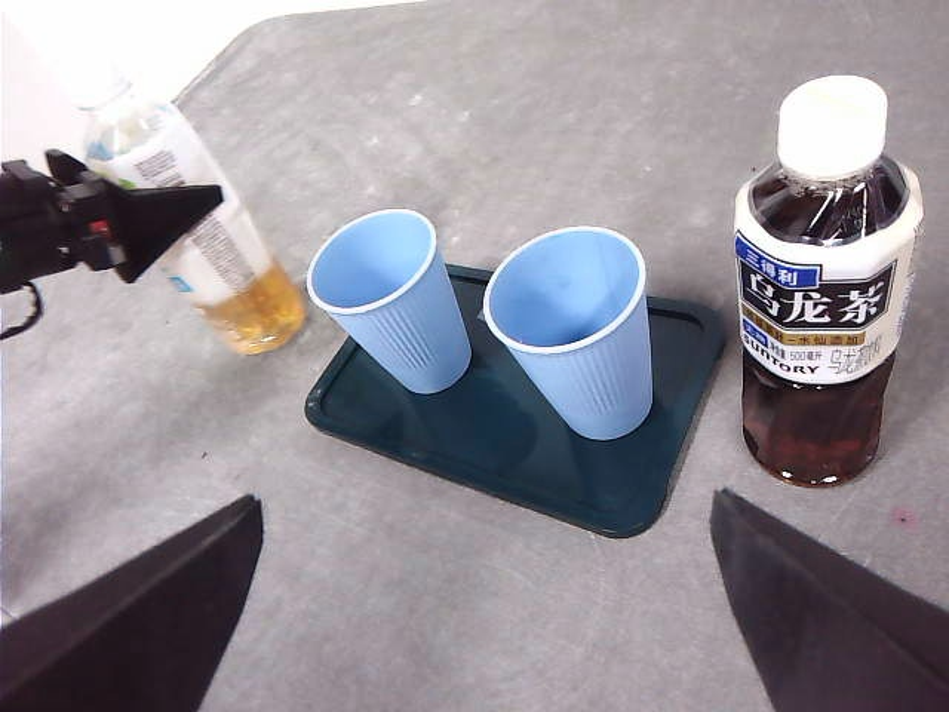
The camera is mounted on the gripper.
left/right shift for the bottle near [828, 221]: 11 cm right
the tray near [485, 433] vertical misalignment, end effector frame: 13 cm down
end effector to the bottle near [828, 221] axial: 12 cm
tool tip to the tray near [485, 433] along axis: 28 cm
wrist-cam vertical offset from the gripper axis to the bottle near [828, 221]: 3 cm up
